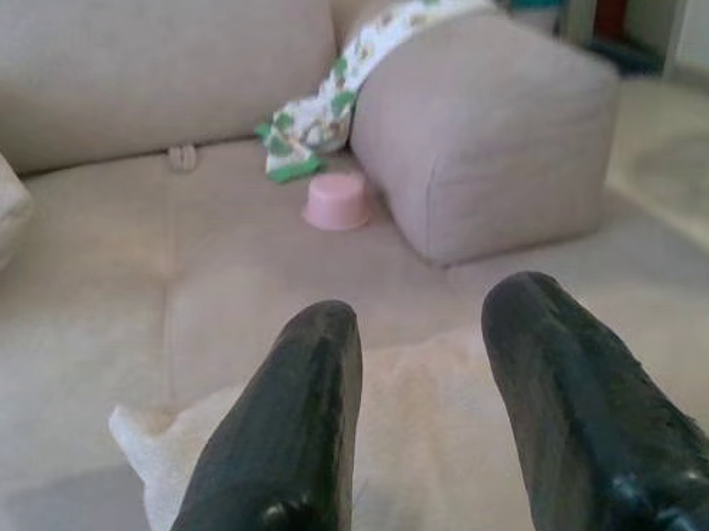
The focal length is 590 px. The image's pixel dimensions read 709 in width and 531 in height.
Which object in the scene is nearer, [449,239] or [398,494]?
[398,494]

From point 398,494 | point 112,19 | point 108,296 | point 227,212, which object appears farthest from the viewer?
point 112,19

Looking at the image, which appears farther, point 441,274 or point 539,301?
point 441,274

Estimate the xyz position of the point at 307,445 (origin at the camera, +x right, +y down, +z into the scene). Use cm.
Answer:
(-0.5, 1.9, 6.2)

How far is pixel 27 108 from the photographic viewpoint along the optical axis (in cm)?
83.2

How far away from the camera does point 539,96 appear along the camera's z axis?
1.739 feet

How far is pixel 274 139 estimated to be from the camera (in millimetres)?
816

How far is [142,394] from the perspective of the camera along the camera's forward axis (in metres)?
0.477

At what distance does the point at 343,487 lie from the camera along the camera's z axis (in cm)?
6.7

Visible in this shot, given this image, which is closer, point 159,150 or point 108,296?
point 108,296

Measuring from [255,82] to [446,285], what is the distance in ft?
1.577

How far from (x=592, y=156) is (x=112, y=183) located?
2.026 ft

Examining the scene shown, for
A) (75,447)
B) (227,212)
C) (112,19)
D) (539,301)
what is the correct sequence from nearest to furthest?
(539,301) → (75,447) → (227,212) → (112,19)

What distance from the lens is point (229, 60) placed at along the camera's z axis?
0.852 metres

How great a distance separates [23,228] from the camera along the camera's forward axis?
530 millimetres

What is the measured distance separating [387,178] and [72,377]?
1.220 ft

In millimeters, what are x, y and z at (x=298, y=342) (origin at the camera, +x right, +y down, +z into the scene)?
(-8, 11, 80)

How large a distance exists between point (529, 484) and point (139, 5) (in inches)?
35.57

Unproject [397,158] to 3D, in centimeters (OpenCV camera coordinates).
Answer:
(4.6, -11.5, 62.5)

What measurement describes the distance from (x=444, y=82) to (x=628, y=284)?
272 millimetres

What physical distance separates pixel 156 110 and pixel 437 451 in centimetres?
71.9

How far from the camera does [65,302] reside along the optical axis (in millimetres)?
572

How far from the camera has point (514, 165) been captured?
0.543 metres
